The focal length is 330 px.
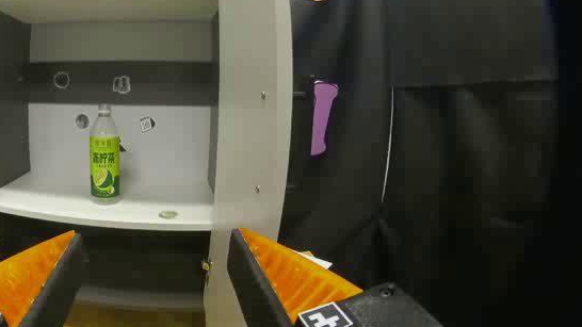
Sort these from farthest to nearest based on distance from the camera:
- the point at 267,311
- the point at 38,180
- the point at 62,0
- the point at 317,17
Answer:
the point at 317,17
the point at 38,180
the point at 62,0
the point at 267,311

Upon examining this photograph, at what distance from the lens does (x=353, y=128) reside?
124.9 centimetres

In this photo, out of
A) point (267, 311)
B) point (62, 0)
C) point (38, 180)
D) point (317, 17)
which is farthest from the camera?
point (317, 17)

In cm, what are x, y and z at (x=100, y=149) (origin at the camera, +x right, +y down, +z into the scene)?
(-38.4, -2.7, 57.5)

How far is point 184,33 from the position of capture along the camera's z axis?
73.9 cm

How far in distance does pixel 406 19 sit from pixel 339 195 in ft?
2.75

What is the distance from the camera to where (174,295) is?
61.6 centimetres

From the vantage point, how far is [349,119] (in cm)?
123.2

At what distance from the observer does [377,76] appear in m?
1.22

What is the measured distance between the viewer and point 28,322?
0.201 feet

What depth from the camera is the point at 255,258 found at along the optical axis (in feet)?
0.43

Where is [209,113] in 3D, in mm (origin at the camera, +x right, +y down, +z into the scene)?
(-215, -150, 824)

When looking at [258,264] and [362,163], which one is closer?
[258,264]

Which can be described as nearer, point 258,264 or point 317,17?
point 258,264

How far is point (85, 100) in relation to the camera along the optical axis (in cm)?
70.3

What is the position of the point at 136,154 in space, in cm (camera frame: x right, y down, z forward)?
(-40.9, -2.3, 79.1)

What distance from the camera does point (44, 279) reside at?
86mm

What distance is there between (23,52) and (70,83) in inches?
6.55

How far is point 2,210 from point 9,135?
0.23 meters

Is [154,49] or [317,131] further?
[317,131]

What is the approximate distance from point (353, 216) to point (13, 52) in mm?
1385

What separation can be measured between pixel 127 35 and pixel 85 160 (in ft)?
1.33

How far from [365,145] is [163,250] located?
88.1cm
